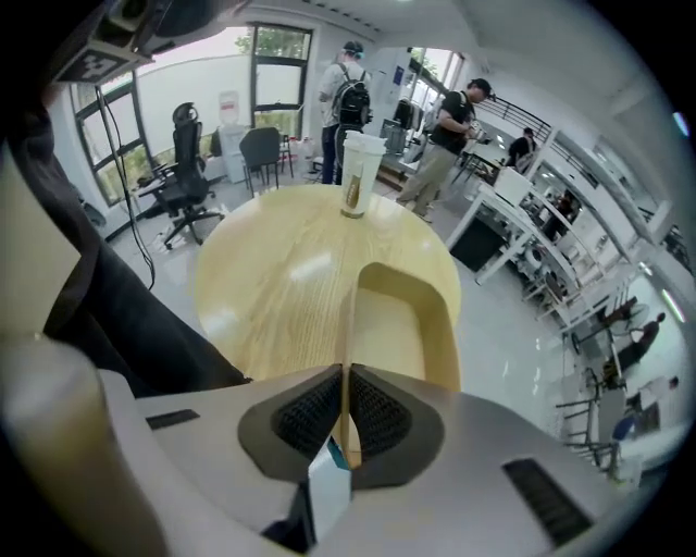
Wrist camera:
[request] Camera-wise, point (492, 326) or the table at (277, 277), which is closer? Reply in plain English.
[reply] Depth-wise, of point (492, 326) and the table at (277, 277), the nearer is the table at (277, 277).
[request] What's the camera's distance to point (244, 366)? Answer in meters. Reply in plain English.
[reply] Point (244, 366) lies at roughly 0.182m from the camera.
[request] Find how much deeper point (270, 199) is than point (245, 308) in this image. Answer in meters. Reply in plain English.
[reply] Taking point (245, 308) as the reference, point (270, 199) is farther away by 0.186m.
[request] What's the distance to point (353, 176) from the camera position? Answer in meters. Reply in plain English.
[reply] Point (353, 176) has a depth from the camera of 0.310m.
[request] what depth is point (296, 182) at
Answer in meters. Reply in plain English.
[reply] Along the camera's viewing axis, point (296, 182) is 2.085m out.
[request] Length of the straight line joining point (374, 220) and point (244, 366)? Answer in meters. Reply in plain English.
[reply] As the crow flies, point (374, 220) to point (244, 366) is 0.421m.
